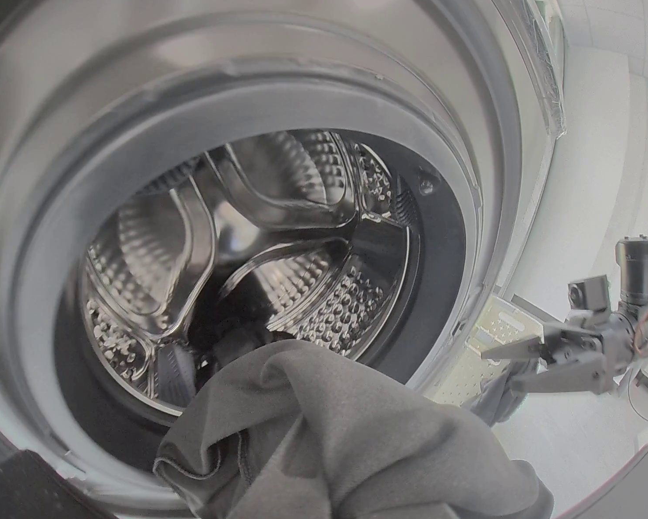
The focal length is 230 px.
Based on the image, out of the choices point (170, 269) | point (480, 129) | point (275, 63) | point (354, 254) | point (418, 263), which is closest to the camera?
point (275, 63)

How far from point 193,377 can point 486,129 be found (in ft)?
1.446

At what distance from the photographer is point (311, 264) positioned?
0.476 metres

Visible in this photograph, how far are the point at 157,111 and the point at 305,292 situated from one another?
45.9cm

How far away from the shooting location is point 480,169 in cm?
13.5

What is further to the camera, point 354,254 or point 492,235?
point 354,254

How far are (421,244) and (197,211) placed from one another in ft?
0.988

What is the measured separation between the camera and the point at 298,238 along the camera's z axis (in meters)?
0.426

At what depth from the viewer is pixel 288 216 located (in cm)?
39.1

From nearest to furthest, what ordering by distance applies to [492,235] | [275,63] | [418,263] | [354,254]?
[275,63] → [492,235] → [418,263] → [354,254]

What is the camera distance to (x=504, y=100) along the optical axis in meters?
0.109

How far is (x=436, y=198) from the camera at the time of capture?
0.457ft

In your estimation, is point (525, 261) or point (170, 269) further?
point (525, 261)

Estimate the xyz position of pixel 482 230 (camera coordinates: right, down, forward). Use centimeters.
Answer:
(14.1, -2.8, 17.6)

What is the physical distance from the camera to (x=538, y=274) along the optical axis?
160.3 centimetres

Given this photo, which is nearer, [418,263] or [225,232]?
[418,263]

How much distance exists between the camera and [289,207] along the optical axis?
0.388 m

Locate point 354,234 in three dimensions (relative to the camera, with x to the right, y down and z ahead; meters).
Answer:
(0.063, -0.054, 0.473)

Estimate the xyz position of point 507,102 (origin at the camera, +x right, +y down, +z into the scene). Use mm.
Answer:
(125, -111, 110)

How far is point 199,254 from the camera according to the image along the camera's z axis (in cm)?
33.2

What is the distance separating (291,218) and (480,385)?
0.613 metres

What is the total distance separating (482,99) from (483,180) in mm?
60

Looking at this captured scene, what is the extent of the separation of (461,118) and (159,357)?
48.8 centimetres
